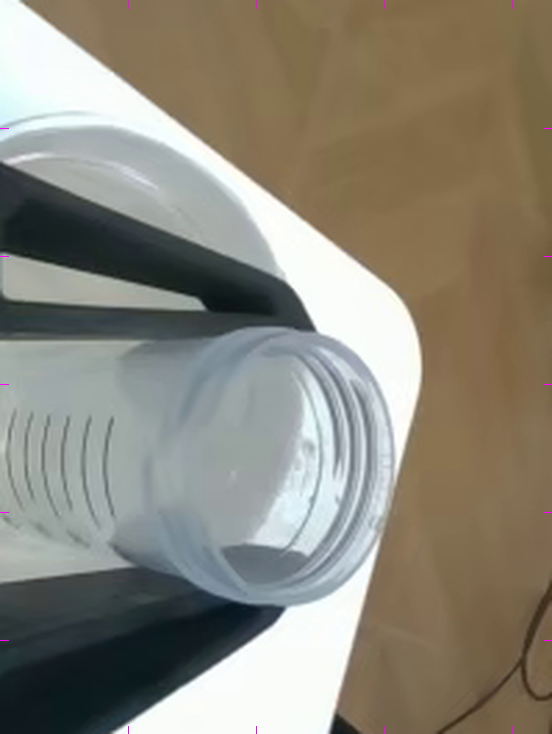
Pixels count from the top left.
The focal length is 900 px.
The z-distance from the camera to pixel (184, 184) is 0.13 m.
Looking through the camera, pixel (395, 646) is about 1.36 m away.
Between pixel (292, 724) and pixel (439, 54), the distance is 1.41 m.
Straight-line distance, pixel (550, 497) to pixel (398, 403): 1.43 m.
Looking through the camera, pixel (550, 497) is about 1.65 m away.
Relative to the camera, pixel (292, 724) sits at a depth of 0.27 m.
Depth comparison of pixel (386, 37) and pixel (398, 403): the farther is pixel (386, 37).
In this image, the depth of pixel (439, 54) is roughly 1.51 m.
